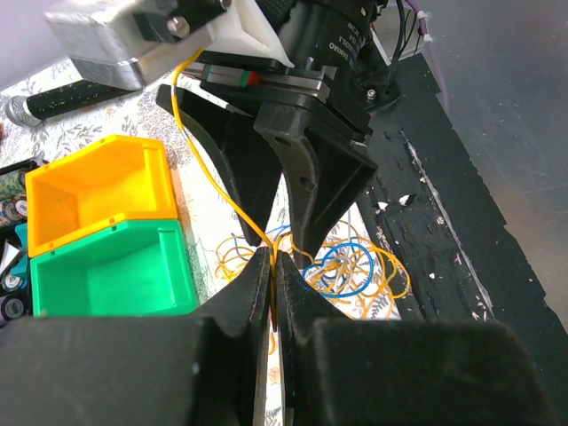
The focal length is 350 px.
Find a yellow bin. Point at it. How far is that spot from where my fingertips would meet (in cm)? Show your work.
Where the fingertips would meet: at (273, 258), depth ~ 14.9 cm
Yellow bin: at (113, 182), depth ~ 51.7 cm
Ahead = object depth - fingertip depth = 51.7 - 14.9 = 36.8 cm
Right of the fingertips ~ -24.3 cm
Down from the fingertips ~ -6.8 cm
Straight-line distance = sqrt(ahead**2 + right**2 + down**2) = sqrt(36.8**2 + (-24.3)**2 + (-6.8)**2) = 44.6 cm
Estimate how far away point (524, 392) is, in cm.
3.0
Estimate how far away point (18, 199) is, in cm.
50.9
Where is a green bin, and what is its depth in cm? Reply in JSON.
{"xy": [129, 268], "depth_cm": 47.5}
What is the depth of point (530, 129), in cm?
39.6
